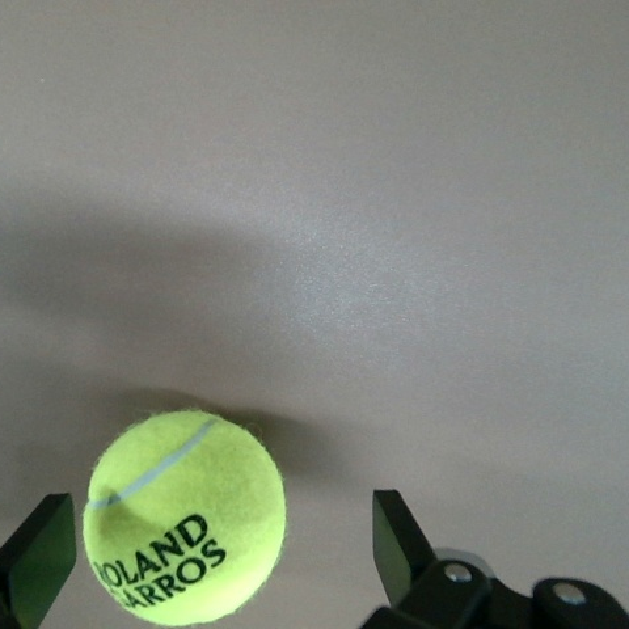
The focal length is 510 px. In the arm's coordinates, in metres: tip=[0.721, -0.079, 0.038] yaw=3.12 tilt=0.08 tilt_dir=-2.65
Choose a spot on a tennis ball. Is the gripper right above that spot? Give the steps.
Tennis ball: at (185, 514)
Spot straight below the gripper: (223, 501)
Error right in the picture ≈ -0.011 m
Error up in the picture ≈ 0.005 m, after correcting for the viewing angle (in raw pixels, the point is below the landing spot)
Picture right, in the arm's axes = (cos(yaw), sin(yaw)) = (cos(3.12), sin(3.12)) = (-1.000, 0.022)
Picture up, in the arm's axes = (-sin(yaw), cos(yaw)) = (-0.022, -1.000)
Move = error right × picture right + error up × picture up = -0.011 × (-1.000, 0.022) + 0.005 × (-0.022, -1.000) = (0.011, -0.005) m
Goal = tip + move = (0.721, -0.079) + (0.011, -0.005) = (0.732, -0.084) m
Distance to move = √(0.011² + (-0.005)²) = 0.012 m
Lined up (within 0.02 m)? 0.012 < 0.02, so yes
